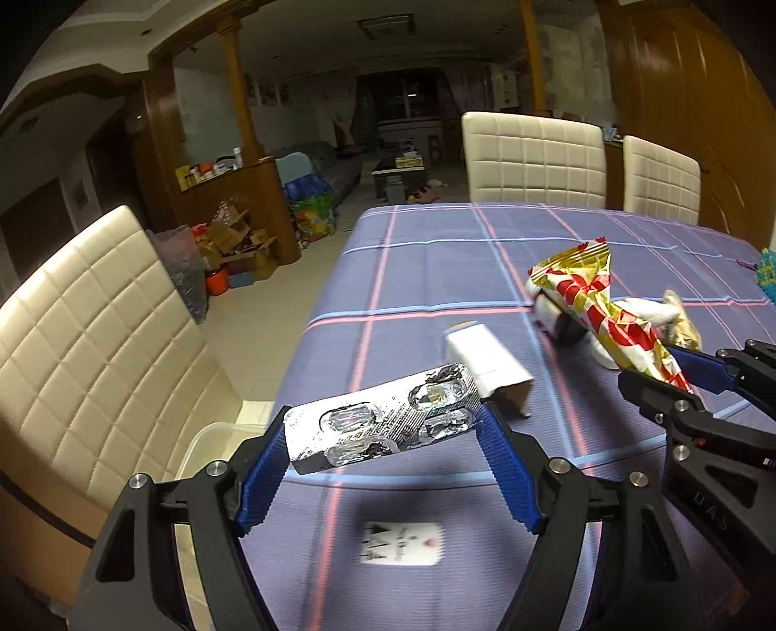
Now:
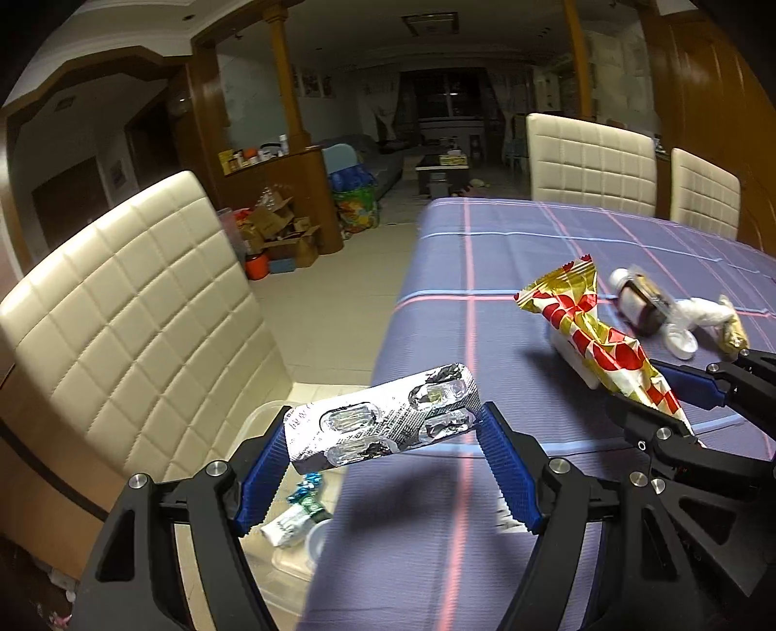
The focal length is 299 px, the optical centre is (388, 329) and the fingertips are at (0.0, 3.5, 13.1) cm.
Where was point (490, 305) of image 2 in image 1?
[389, 324]
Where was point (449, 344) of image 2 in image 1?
[341, 371]
